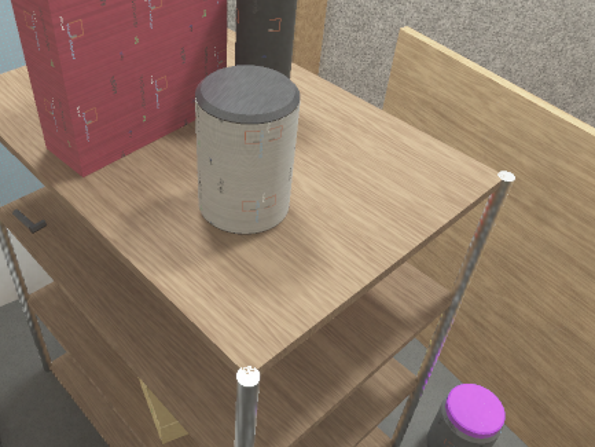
The jar seen at (x=465, y=428) sits 80 centimetres from the camera.
Between the can seen at (x=245, y=147) and point (x=13, y=347), the object deeper in the scene is point (x=13, y=347).
The distance from the camera to point (x=32, y=361) is 93 centimetres.
Relative to the camera, point (x=270, y=197) sits at a depth of 45 centimetres.
The vector from the can seen at (x=245, y=147) to the jar seen at (x=465, y=428) has a length of 56 centimetres.
A string stretched from point (x=40, y=107) to point (x=270, y=197) would measure 22 centimetres.
